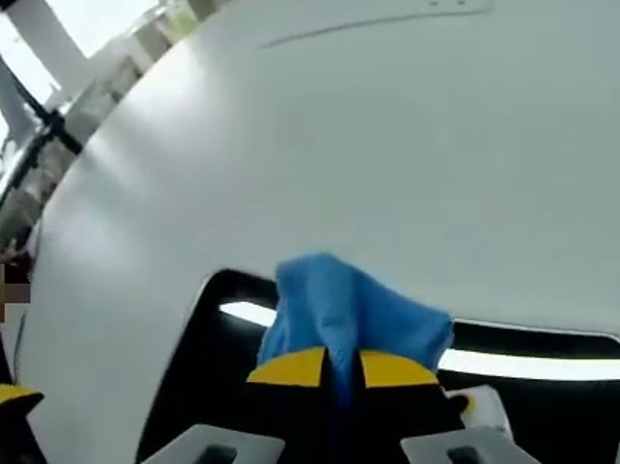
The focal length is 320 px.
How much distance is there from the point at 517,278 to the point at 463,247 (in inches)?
1.25

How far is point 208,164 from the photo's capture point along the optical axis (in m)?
0.274

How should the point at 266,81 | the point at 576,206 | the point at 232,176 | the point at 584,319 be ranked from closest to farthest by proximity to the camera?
the point at 584,319, the point at 576,206, the point at 232,176, the point at 266,81

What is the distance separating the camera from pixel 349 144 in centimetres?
21.2

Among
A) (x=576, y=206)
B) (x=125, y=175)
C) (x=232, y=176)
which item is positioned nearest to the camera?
(x=576, y=206)

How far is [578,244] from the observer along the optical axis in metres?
0.115

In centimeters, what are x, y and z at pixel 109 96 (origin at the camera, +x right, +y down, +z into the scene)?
(-278.1, -178.5, 347.3)

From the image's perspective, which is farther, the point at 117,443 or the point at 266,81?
the point at 266,81

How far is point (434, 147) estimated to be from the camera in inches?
7.15

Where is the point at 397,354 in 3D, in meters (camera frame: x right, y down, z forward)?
(0.032, 0.046, 0.111)

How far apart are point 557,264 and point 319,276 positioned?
112mm

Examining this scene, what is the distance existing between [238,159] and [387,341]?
0.196 metres

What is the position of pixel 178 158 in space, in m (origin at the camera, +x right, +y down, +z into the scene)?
(-0.138, -0.074, 0.307)

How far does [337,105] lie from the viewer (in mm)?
243

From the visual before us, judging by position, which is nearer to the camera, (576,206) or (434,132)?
(576,206)

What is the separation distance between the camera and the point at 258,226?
20.6 cm

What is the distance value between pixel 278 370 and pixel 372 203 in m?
0.116

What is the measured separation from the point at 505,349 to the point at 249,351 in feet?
0.397

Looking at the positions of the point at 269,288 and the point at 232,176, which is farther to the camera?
the point at 232,176

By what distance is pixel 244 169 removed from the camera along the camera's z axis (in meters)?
0.245

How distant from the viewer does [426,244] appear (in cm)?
15.2

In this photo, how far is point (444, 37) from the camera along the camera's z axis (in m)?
0.242

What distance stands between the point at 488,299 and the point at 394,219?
6.7 cm
